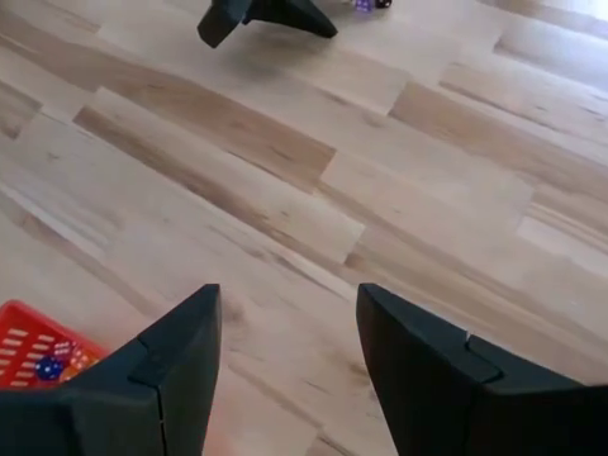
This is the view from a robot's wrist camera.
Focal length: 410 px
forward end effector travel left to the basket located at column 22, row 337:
142 millimeters.
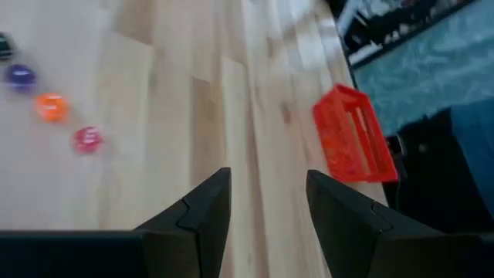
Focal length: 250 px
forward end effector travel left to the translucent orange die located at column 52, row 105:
81 millimeters.
